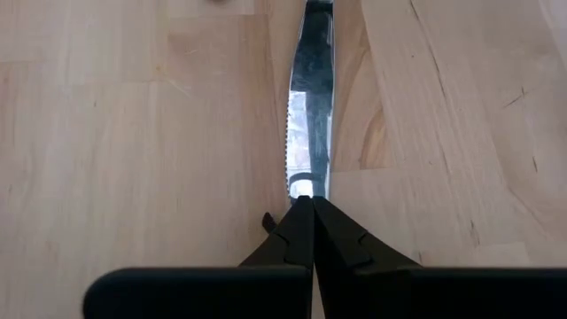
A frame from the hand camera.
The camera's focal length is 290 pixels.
How far are the gripper fingertips from the blade located at x=312, y=83, in mm? Number only.
Answer:
62
